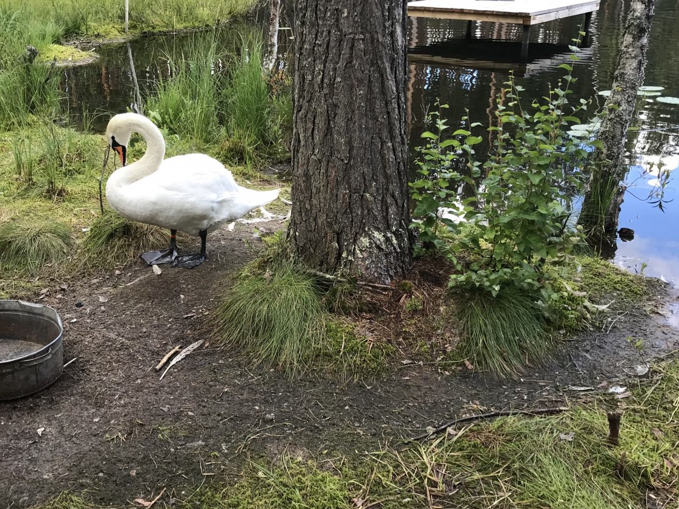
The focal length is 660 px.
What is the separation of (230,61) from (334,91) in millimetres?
6045

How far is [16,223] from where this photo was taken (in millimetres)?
4442

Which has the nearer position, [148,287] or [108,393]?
[108,393]

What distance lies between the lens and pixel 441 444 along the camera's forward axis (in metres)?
2.73

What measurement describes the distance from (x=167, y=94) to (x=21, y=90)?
5.72ft

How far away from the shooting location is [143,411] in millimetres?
2865

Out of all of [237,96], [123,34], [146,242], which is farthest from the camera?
[123,34]

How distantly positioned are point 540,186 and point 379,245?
83cm

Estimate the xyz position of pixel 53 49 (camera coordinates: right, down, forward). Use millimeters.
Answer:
(-4918, -3527, 10988)

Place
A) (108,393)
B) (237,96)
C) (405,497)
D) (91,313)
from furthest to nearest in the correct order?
(237,96) > (91,313) > (108,393) > (405,497)

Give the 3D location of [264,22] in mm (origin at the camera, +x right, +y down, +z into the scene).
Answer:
(-1493, -4611, 13046)

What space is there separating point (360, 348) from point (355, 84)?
4.17 feet

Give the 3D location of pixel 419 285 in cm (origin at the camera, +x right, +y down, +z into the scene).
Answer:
(41, 16, 353)

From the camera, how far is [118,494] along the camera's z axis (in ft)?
7.89

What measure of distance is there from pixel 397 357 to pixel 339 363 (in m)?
0.29

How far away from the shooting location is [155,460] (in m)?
2.58

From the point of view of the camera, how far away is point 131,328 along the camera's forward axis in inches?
139

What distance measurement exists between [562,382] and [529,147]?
118 centimetres

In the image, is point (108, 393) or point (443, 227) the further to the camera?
point (443, 227)

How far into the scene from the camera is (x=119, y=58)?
37.8 feet

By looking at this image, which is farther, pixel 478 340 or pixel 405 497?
pixel 478 340

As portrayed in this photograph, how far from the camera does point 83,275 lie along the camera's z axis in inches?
162

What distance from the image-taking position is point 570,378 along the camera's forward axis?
10.8 ft
